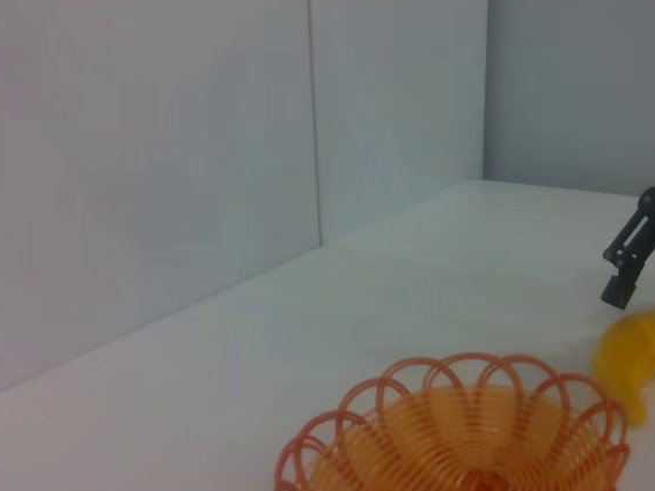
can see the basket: true
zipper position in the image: zipper not found
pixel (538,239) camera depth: 27.4 inches
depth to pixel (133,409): 17.0 inches
